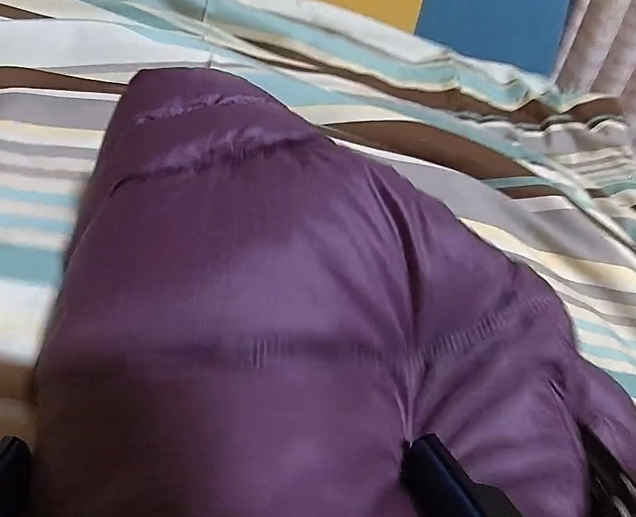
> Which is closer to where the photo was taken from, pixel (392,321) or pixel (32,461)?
pixel (32,461)
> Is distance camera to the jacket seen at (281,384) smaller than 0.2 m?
yes
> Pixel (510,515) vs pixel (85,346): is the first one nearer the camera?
yes
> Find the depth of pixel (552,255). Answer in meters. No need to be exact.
0.30 m
